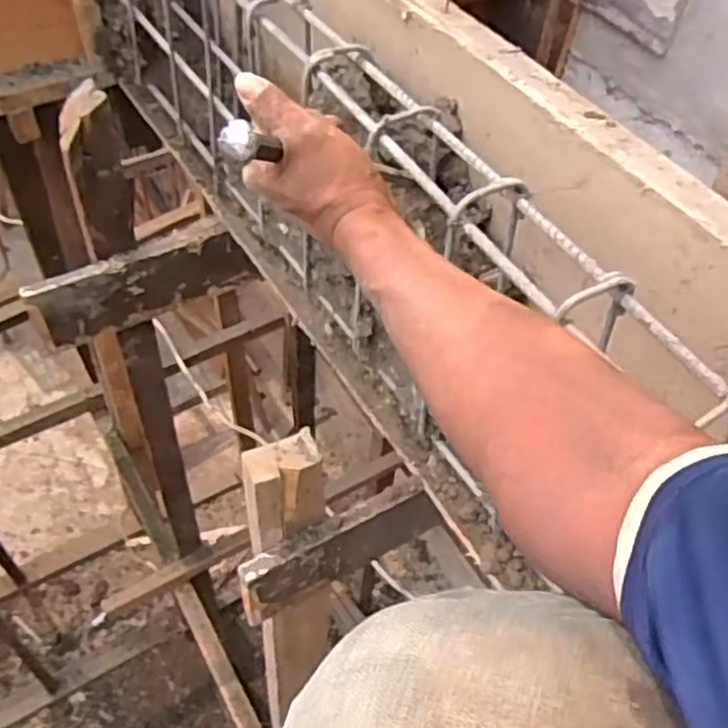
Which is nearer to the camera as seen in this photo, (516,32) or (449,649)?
(449,649)

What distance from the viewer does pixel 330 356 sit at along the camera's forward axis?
102.3cm

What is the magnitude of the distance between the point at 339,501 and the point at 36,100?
4.151 feet

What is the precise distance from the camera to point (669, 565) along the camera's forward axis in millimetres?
199

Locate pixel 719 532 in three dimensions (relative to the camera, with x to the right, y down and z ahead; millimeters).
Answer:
(92, 44, 193)

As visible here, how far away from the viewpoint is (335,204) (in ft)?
1.398

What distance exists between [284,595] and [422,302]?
2.108 feet

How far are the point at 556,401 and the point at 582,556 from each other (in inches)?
2.65

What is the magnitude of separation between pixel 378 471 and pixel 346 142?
181.4 cm

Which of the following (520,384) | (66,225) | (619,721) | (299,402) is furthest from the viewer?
(299,402)

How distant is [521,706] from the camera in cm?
17.9

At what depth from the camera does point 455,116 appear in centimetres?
83.9

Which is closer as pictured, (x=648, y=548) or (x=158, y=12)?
(x=648, y=548)

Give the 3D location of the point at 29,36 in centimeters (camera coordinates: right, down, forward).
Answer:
(-59.1, -57.9, 131.1)

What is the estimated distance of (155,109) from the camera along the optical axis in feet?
4.331

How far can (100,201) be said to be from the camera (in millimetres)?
1047

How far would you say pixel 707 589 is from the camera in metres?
0.186

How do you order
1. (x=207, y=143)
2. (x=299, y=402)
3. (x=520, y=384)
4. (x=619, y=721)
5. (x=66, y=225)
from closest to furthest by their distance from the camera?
(x=619, y=721)
(x=520, y=384)
(x=207, y=143)
(x=66, y=225)
(x=299, y=402)

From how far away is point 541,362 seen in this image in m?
0.315

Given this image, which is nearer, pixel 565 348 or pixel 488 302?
pixel 565 348

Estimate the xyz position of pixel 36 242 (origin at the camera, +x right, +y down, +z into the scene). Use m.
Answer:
(-0.990, -0.368, 2.241)

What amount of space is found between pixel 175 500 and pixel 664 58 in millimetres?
1484

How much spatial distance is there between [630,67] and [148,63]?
1.051 m
